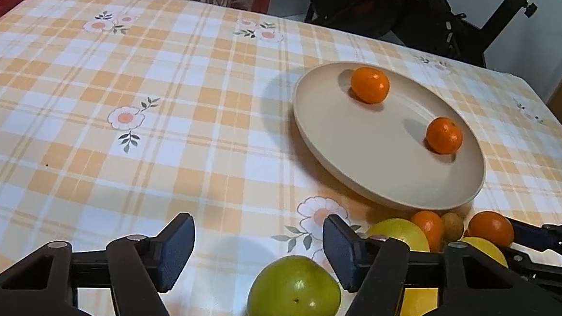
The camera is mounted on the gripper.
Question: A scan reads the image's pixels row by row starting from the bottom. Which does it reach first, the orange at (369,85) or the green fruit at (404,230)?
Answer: The green fruit

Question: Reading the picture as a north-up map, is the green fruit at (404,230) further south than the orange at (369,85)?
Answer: Yes

